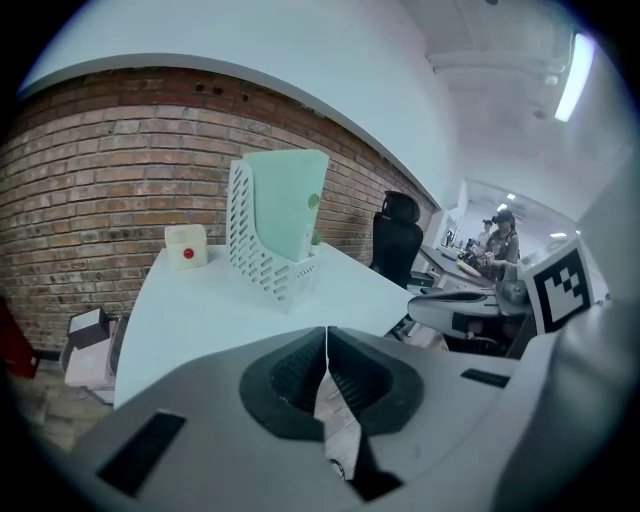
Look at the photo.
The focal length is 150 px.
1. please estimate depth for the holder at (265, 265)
Maybe 31.9 centimeters.
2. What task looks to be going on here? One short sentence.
It looks like a gripper is working with the file holder on the white table, though the exact task isn't clear.
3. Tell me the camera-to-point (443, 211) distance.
Somewhere near 226.0 centimeters.
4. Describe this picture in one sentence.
A wrist-camera view shows closed black gripper fingers in front of a white table with a pale green folder in a white perforated holder and a small white box with a red dot, with a brick wall behind and people in the office to the right.
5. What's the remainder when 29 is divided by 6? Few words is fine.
Remainder of 5
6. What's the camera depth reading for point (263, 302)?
It's 33.7 centimeters away.
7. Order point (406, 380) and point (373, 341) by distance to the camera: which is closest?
Looks like point (406, 380).
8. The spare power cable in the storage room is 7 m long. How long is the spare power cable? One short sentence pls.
The spare power cable is 7 m long.
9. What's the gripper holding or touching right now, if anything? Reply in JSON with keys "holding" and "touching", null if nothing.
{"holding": null, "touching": null}
